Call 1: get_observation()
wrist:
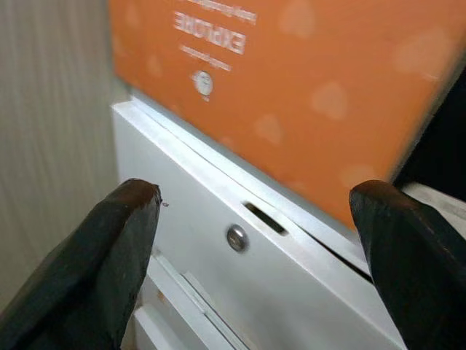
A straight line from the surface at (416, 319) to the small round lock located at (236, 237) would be 0.15 metres long.
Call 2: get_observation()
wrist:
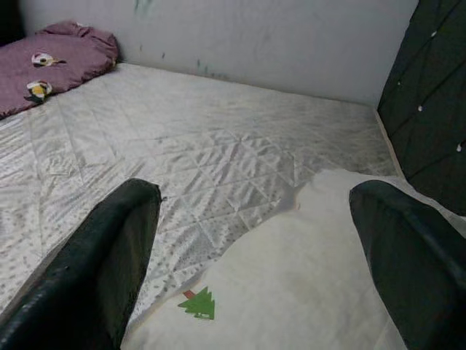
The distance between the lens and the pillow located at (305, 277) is 0.35 metres.
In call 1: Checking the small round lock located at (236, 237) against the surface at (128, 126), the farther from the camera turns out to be the surface at (128, 126).
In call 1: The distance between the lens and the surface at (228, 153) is 0.22 metres.
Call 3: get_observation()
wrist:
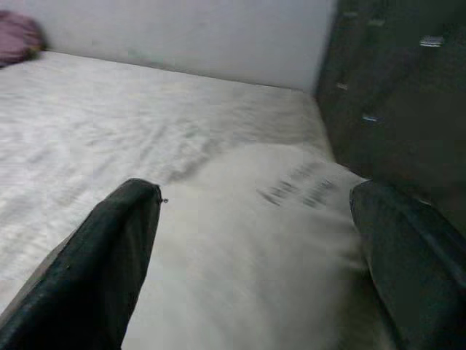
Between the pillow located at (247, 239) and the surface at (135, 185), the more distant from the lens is the pillow located at (247, 239).
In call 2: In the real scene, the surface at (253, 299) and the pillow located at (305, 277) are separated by 0.07 metres, point to point.
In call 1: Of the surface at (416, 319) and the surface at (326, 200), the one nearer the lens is the surface at (416, 319).
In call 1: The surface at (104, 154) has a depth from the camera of 0.33 metres.
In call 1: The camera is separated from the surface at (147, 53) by 0.23 metres.
